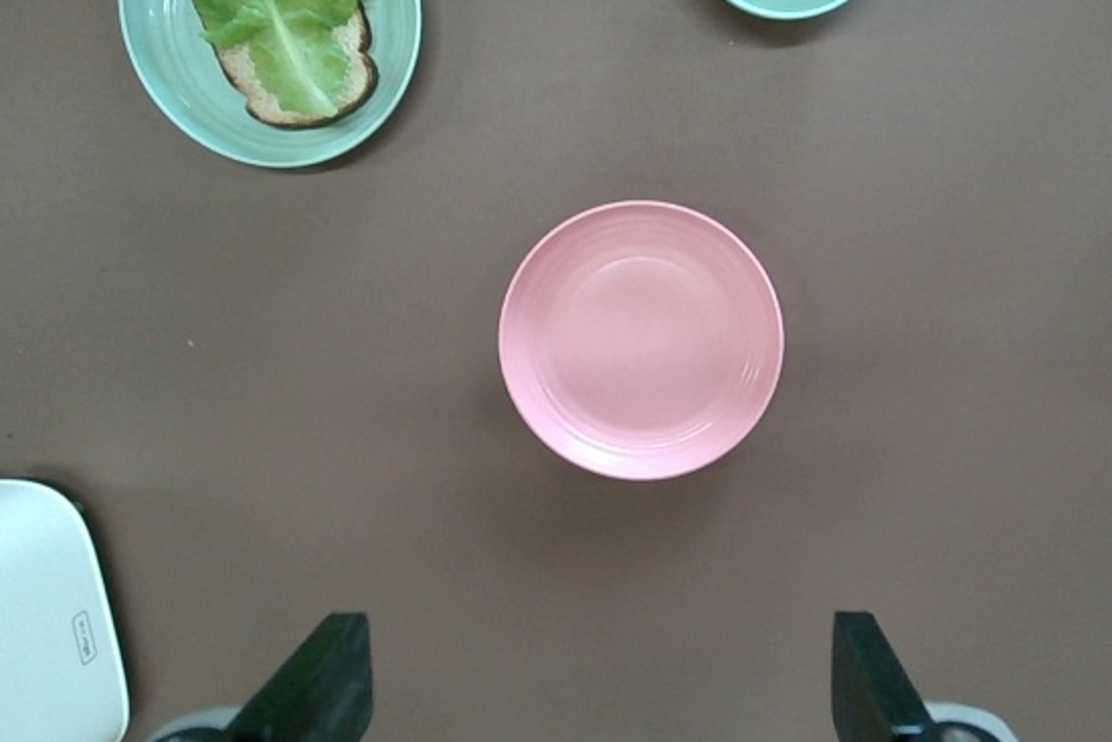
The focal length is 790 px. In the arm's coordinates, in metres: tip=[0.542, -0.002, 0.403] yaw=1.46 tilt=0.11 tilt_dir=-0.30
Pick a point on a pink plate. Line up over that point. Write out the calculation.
Pink plate: pixel (639, 326)
Where the gripper would land: (649, 312)
Offset right in the picture ≈ -0.008 m
Offset up in the picture ≈ -0.011 m
Picture right, in the arm's axes = (cos(yaw), sin(yaw)) = (cos(1.46), sin(1.46)) = (0.111, 0.994)
Picture up, in the arm's axes = (-sin(yaw), cos(yaw)) = (-0.994, 0.111)
Move = offset right × picture right + offset up × picture up = -0.008 × (0.111, 0.994) + (-0.011) × (-0.994, 0.111) = (0.010, -0.009) m
Target = tip + move = (0.542, -0.002) + (0.010, -0.009) = (0.552, -0.011) m
Length of the move = √(0.010² + (-0.009)²) = 0.013 m
Lined up to begin with (within 0.02 m)? 0.013 < 0.02, so yes
